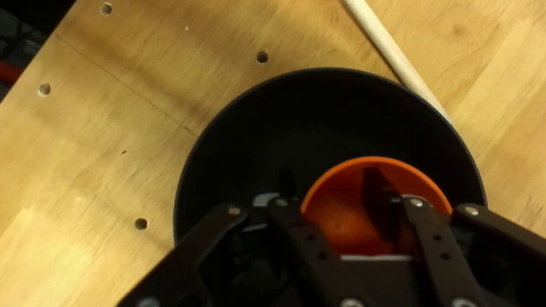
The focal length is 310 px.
What is the depth value of the bowl seen at (294, 111)? Measure in centimeters.
21.0 centimeters
Which is nearer to the camera, would you say: pixel (358, 86) or pixel (49, 285)?
Pixel (358, 86)
Pixel (409, 184) is it farther from camera than pixel (105, 122)? Return a boolean.
False
